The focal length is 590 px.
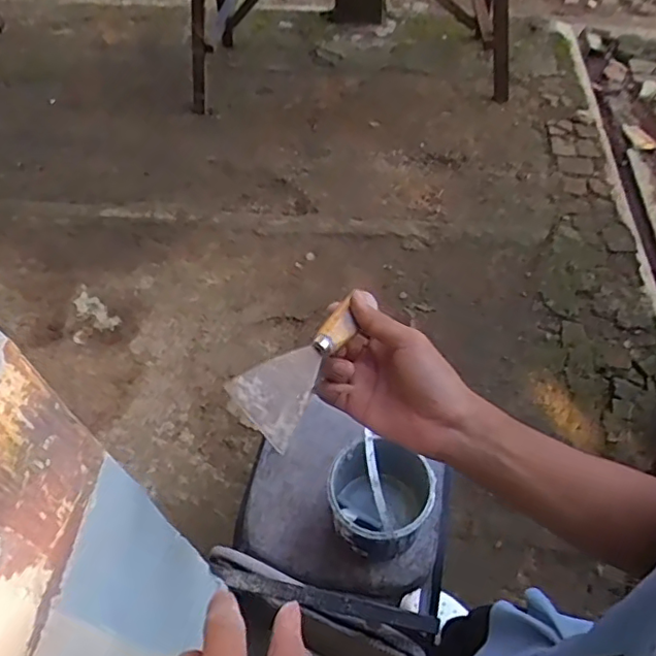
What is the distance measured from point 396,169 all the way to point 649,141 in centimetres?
100.2

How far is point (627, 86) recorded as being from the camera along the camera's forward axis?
244.1 cm

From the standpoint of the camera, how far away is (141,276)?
2076mm

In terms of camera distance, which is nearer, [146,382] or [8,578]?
[8,578]

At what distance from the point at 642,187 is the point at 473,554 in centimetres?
152.3

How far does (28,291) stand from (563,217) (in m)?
1.910

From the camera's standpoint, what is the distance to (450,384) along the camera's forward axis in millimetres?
447

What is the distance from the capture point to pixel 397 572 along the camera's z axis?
43.88 inches

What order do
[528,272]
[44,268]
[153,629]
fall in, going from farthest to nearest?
[44,268]
[528,272]
[153,629]

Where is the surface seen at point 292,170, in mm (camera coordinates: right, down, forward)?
(-148, -654, 2456)

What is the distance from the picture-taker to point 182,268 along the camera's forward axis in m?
2.112

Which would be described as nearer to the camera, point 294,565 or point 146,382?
point 294,565

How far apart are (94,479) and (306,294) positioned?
5.679 feet

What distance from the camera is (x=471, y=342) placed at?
187.1 cm

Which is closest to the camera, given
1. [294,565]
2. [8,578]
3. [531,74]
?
[8,578]

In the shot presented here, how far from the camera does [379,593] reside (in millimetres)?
1127

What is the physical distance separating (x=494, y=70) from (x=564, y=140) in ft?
1.648

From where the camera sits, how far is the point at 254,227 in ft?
7.260

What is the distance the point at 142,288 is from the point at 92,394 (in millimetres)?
406

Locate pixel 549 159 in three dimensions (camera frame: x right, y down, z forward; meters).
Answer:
(0.834, -0.636, 2.227)

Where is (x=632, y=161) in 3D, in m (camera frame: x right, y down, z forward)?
(1.165, -0.637, 2.258)

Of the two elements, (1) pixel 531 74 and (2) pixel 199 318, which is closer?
(2) pixel 199 318

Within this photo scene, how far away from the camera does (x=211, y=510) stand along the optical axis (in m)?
1.601
